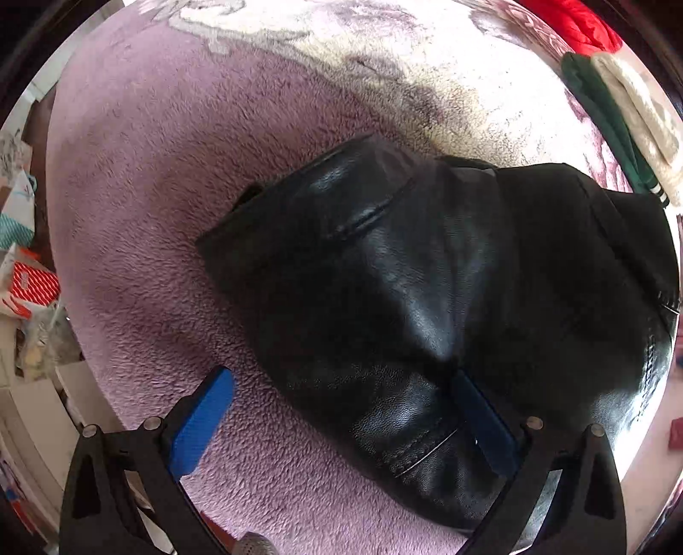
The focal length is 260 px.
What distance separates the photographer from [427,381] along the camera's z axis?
0.383ft

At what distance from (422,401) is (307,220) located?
100 mm

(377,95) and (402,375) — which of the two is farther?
(377,95)

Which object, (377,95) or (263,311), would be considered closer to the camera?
(263,311)

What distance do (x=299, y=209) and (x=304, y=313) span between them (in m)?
0.046

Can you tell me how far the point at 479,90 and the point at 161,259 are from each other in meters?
0.348

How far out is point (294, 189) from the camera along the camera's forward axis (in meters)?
0.111

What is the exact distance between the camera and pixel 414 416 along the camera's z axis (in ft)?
0.370

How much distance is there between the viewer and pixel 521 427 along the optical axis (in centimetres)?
6.3

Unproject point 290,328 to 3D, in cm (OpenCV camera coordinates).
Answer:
(-2.4, 1.8, 11.5)

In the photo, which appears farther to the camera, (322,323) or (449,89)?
(449,89)

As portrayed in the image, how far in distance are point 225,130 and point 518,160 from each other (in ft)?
0.887

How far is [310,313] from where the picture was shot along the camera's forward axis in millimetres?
116

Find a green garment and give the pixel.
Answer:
[598, 115]

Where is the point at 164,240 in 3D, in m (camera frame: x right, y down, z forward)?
(-0.121, -0.032, 0.144)

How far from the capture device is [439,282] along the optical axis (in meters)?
0.123

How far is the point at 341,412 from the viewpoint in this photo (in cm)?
11.0

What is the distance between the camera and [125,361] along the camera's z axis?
132 mm

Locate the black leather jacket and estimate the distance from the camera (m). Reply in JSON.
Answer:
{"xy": [427, 290], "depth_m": 0.119}
